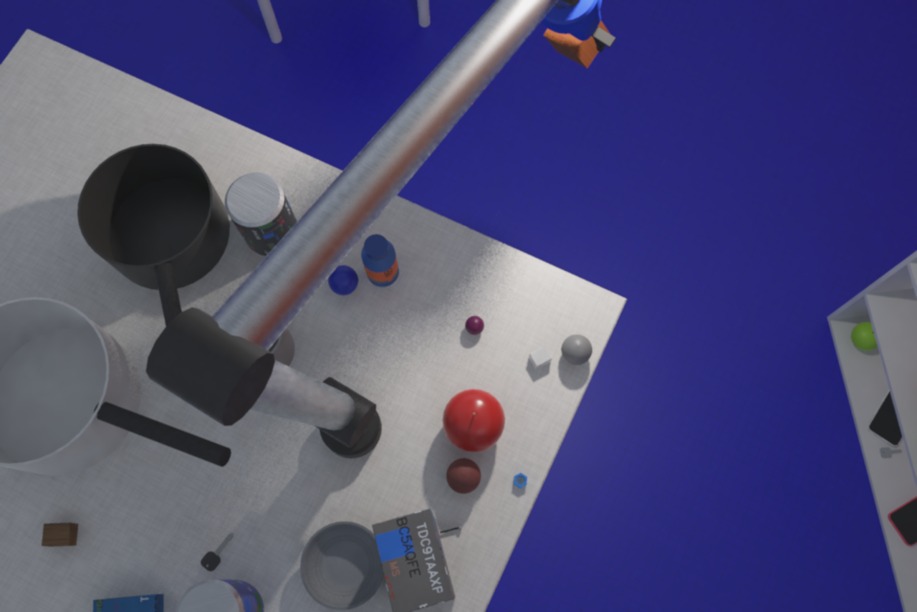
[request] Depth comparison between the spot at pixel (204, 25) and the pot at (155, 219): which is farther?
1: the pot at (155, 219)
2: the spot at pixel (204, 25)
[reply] 2: the spot at pixel (204, 25)
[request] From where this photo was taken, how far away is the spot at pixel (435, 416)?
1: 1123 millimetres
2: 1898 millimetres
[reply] 1: 1123 millimetres
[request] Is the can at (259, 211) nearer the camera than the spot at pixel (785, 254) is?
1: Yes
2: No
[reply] 1: Yes
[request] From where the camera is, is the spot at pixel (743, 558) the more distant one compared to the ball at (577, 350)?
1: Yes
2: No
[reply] 1: Yes
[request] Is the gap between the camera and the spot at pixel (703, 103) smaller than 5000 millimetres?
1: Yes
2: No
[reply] 1: Yes
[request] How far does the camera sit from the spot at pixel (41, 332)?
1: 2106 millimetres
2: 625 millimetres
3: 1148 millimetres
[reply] 3: 1148 millimetres
